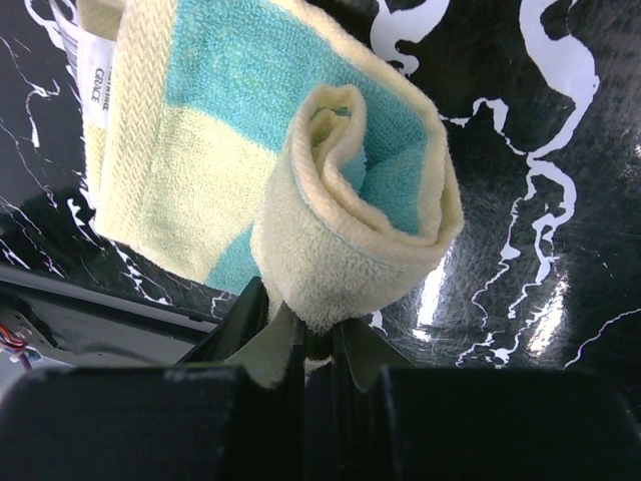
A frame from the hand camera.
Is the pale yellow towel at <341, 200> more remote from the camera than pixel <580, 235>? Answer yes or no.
No.
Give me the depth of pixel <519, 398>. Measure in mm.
That's 32 millimetres.
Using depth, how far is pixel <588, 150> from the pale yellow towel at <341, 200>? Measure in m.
0.083 metres
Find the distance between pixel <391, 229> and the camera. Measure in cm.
Its depth is about 9.2 centimetres.
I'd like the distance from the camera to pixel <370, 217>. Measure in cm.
Its depth is about 9.2 centimetres.
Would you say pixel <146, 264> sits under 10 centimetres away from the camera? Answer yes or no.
No.
